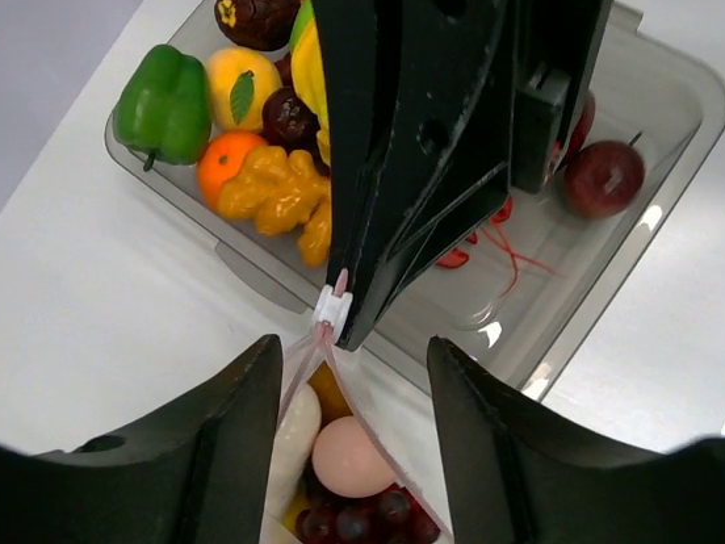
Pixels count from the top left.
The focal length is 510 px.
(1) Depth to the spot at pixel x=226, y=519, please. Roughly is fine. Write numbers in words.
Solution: three inches
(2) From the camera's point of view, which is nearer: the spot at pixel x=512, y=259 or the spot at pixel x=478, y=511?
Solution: the spot at pixel x=478, y=511
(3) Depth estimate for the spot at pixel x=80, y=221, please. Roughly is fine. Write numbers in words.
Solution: twenty-one inches
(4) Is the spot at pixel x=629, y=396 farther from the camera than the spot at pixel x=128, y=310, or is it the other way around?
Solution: the spot at pixel x=128, y=310
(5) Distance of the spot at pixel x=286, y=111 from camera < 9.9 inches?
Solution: no
